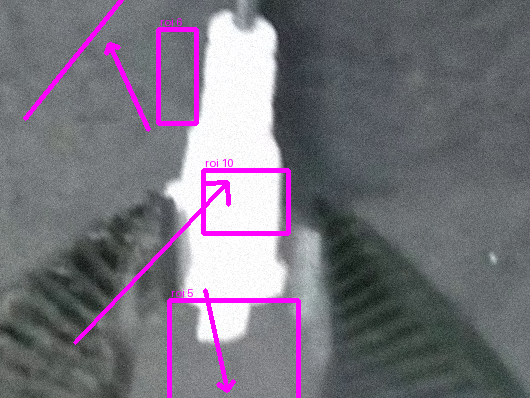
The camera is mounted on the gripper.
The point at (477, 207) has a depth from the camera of 0.132 m.
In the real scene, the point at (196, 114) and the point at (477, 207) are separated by 0.048 m, point to point.
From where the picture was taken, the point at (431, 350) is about 0.096 m away.
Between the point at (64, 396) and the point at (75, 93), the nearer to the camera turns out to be the point at (64, 396).
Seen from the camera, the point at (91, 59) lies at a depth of 0.115 m.
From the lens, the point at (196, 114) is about 0.122 m away.
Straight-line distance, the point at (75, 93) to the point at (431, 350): 0.063 m.
